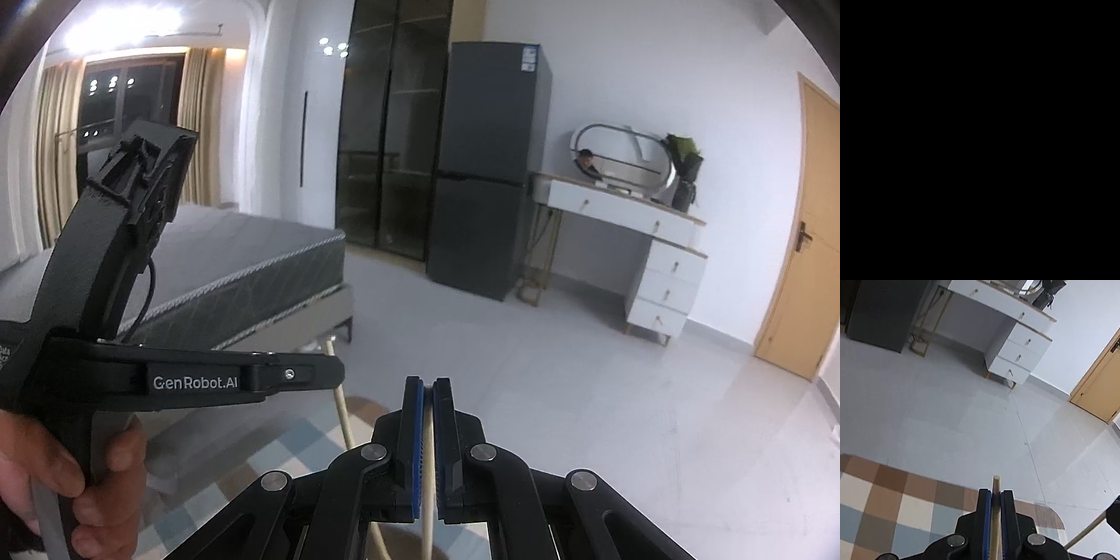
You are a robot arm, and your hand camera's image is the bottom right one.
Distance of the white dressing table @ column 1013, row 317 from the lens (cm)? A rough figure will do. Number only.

148

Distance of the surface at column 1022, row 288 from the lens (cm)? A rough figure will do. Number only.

170

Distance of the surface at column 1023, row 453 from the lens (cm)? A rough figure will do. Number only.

130

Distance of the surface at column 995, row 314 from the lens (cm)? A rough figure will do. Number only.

192

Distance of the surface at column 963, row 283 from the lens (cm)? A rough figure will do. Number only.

129

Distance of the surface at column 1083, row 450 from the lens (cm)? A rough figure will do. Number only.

175

